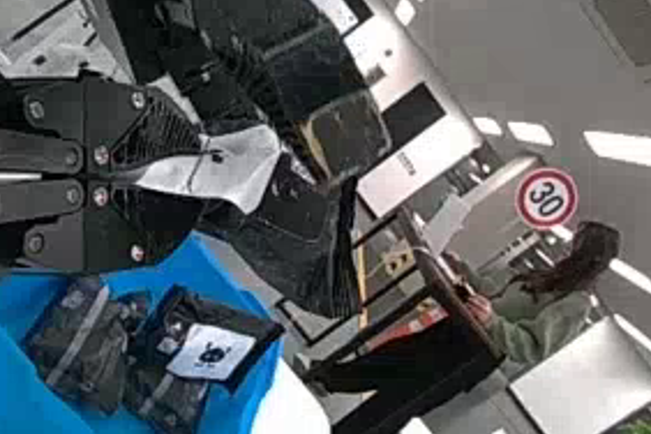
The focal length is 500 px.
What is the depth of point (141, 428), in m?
0.43
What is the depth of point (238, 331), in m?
0.46
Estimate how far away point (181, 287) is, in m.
0.45
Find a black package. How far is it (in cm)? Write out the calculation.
Pixel: (204, 340)
Edges: (194, 377), (220, 303)
Span in the image = sqrt((220 - 194)^2 + (377 - 303)^2) = 78 px
Physical span: about 7.2 cm
Depth = focal length * physical span / span in the image = 500 * 7.2 / 78 = 46.2 cm
